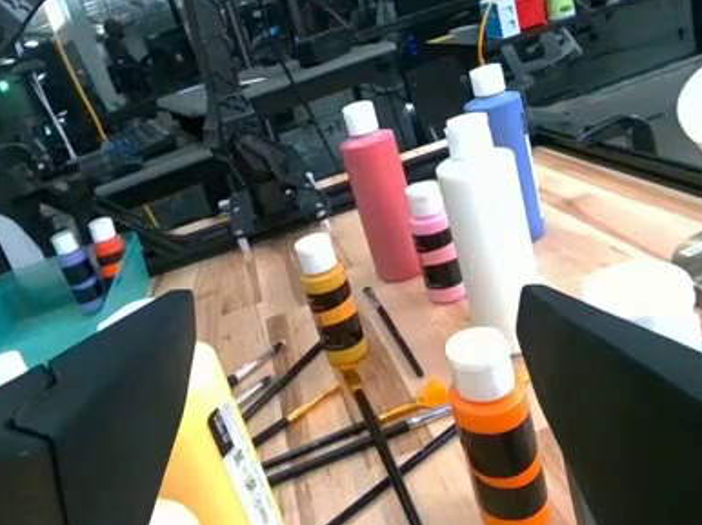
Question: If the image's left-right axis were kept as is, which side of the orange-and-black striped bottle at <488, 391> would the pink bottle at <370, 155> be on: left or right?
Answer: left

Question: To find the teal bin at <28, 318> in a copy of this photo flipped top-to-bottom, should you look on the right or left?
Answer: left

Question: If the teal bin at <28, 318> were shoved to the left across the picture, would it head toward the middle or the edge?
Answer: the edge

Question: After turning the image a quarter turn counterclockwise, would the pink bottle at <370, 155> sit below or above the orange-and-black striped bottle at <488, 391>?
Answer: below

Question: If the two objects were slid sideways until they lined up along the camera's line of sight, which would be blocked from view, the orange-and-black striped bottle at <488, 391> or the pink bottle at <370, 155>?
Answer: the pink bottle

